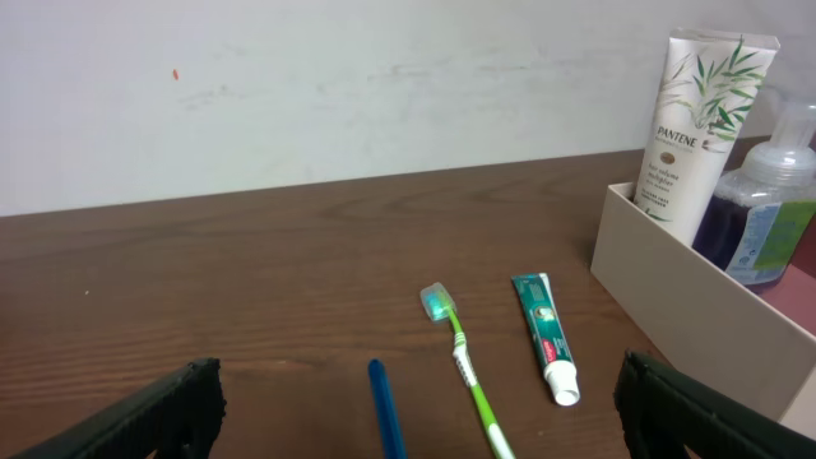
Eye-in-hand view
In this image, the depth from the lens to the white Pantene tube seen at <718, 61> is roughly 260 millimetres.
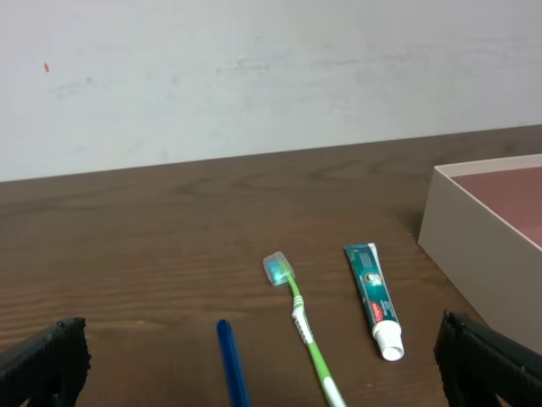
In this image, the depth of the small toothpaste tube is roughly 366 millimetres.
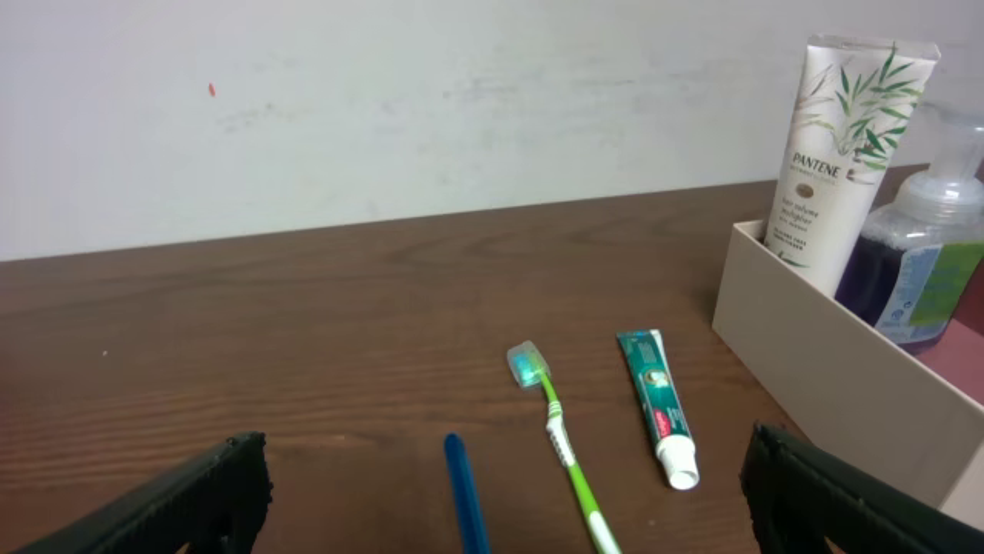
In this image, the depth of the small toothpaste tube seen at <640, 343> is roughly 367 millimetres.
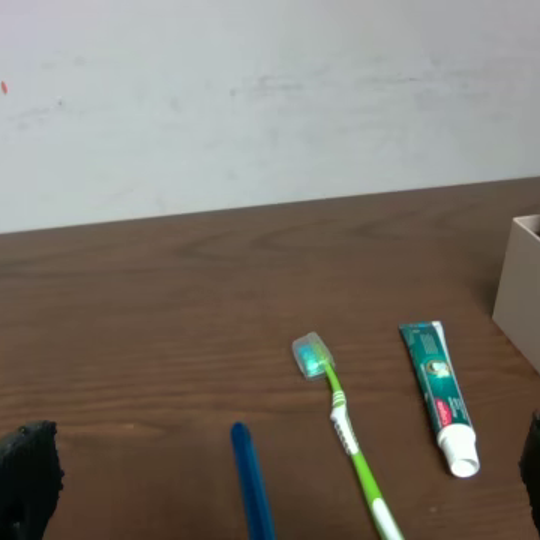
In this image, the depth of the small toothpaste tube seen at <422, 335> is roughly 367 millimetres.
